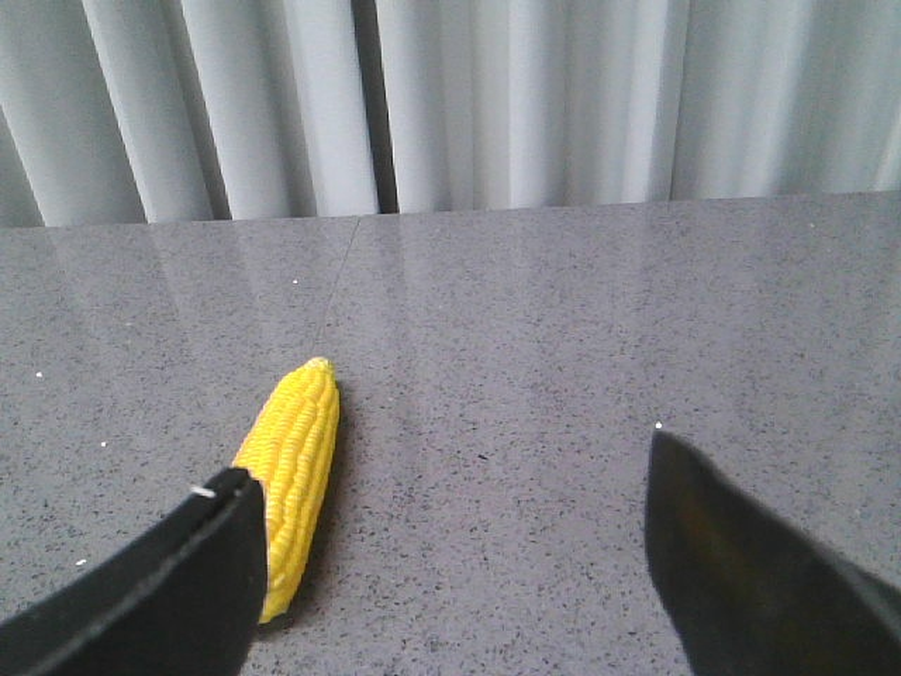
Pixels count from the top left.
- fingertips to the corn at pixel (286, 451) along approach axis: 202mm.
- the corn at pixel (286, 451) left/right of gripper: Left.
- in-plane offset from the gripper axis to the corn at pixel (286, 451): Left: 84mm / down: 110mm.
